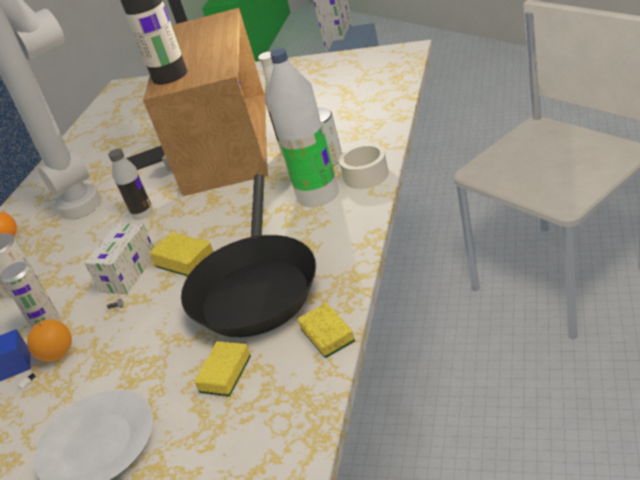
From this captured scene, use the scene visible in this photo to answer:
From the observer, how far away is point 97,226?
1.64m

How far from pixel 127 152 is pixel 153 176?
172 mm

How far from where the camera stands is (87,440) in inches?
45.17

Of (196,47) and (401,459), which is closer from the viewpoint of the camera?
(196,47)

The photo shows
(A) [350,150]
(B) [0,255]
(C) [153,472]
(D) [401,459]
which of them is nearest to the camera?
(C) [153,472]

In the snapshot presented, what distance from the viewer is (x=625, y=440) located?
2.01 m

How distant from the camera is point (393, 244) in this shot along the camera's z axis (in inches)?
113.41

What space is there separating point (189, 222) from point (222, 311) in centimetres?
31.6

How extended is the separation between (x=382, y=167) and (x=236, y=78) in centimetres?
33.6

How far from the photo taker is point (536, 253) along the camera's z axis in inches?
104.63

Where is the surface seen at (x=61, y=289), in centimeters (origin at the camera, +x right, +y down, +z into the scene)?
(-50.2, 9.6, 148.3)

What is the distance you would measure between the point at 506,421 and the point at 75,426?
4.384ft

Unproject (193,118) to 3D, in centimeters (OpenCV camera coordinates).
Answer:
(-25.6, -24.6, 154.7)

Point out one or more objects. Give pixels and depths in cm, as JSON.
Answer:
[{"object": "sponge", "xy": [326, 330], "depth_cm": 118.3}]

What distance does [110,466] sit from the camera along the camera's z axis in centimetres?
109.0

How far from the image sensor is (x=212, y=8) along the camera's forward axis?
429.7 cm

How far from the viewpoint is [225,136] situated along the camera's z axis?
5.173 feet

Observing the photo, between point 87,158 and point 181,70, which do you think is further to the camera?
point 87,158
